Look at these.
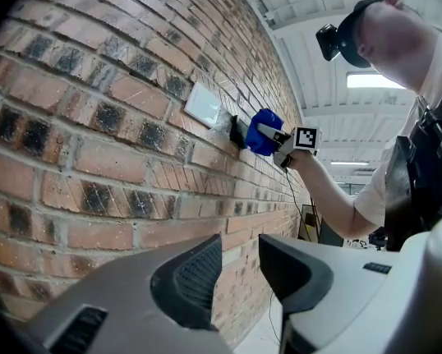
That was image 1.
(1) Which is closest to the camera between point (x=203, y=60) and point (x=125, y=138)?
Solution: Point (x=125, y=138)
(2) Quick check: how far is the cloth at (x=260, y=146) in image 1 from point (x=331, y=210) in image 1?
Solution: 287 millimetres
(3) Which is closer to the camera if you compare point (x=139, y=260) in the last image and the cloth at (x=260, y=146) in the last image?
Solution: Point (x=139, y=260) in the last image
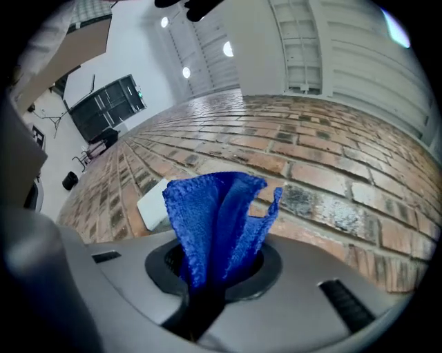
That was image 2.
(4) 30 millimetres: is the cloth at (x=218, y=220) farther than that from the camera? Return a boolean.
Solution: True
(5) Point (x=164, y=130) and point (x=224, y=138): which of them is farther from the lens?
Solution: Point (x=164, y=130)
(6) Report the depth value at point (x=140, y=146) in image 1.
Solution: 196 millimetres
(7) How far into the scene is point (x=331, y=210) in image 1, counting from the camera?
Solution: 263 millimetres
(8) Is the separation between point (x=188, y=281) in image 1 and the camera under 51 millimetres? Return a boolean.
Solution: False
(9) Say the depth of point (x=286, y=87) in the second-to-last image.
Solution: 861 millimetres
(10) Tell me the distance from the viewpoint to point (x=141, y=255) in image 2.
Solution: 47 millimetres
